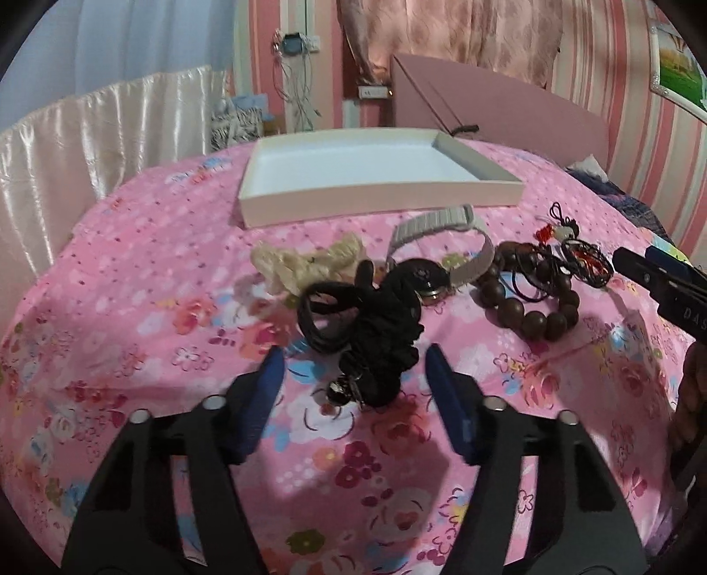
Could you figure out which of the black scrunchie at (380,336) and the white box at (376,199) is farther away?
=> The white box, by depth.
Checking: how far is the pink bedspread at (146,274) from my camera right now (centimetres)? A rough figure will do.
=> It's 20 centimetres away.
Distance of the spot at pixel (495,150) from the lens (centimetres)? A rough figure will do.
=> It's 46 centimetres away.
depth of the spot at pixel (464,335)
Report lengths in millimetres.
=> It's about 156 millimetres away.
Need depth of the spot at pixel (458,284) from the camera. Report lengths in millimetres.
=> About 177 millimetres.
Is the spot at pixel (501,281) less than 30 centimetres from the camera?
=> Yes.
